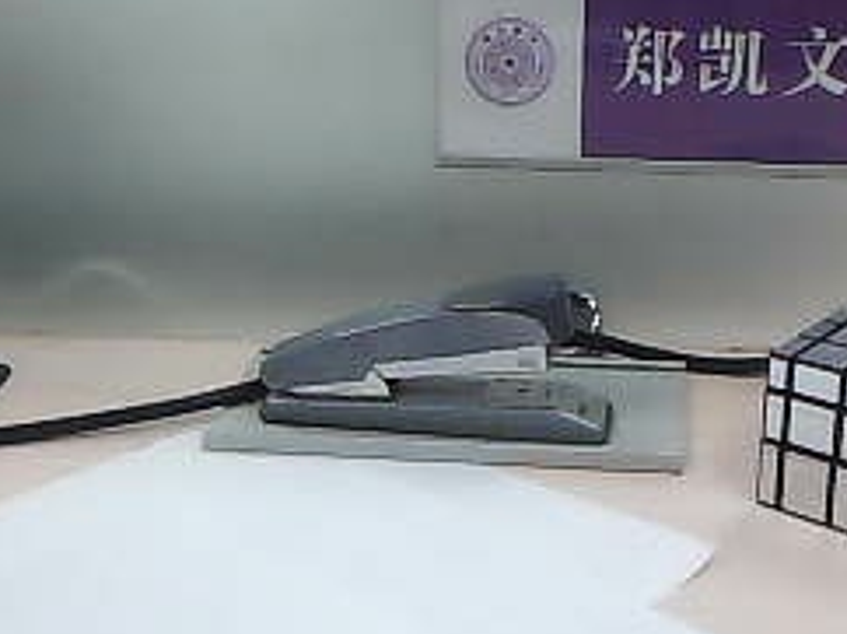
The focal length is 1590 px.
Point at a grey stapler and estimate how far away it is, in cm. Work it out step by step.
Position in the image: (460, 366)
Edge pixels: (264, 360), (547, 360)
Size in the image = 547 - 264 = 283 px
Real size ≈ 10.9 cm
Distance = focal length * real size / size in the image = 1590 * 10.9 / 283 = 61.2 cm
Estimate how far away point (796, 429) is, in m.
0.54
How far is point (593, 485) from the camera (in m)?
0.57
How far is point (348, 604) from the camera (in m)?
0.50
